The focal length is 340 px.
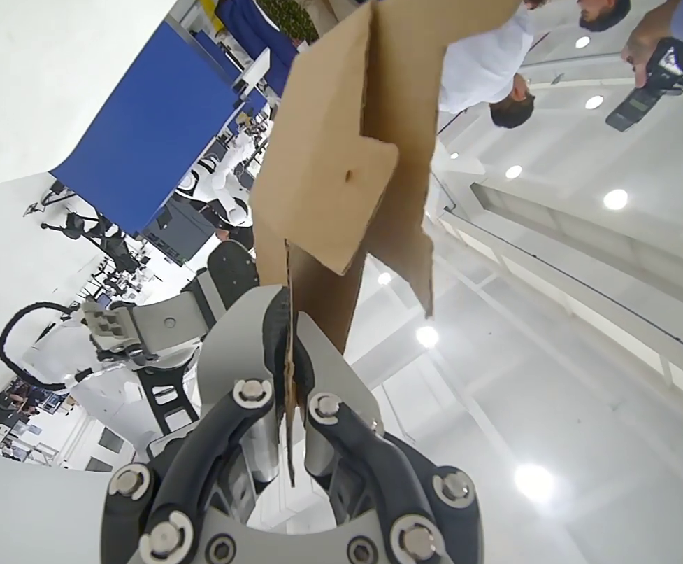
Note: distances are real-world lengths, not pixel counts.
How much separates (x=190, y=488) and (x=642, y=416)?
4896 mm

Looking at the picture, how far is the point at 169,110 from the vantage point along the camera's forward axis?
3.289 ft

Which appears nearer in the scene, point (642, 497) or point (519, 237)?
point (642, 497)

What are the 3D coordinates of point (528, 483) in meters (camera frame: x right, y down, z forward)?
(2.186, 2.336, 3.903)

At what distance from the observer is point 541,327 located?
4882 mm

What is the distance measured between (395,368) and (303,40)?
16.138 ft

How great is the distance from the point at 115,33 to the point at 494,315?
228.04 inches

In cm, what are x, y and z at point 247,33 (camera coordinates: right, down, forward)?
(-77.2, -206.0, 282.6)

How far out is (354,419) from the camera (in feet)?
0.269

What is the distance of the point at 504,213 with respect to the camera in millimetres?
6431

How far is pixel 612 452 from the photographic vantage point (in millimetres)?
3587

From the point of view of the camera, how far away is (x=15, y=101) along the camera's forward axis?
1.036 ft

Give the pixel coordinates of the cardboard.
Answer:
(336, 172)

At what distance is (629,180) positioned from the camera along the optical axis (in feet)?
14.533

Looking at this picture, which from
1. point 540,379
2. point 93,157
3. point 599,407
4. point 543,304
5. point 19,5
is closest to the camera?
point 19,5

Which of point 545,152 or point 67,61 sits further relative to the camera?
point 545,152

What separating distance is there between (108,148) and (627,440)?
195.04 inches

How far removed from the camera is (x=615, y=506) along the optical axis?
3.279 m
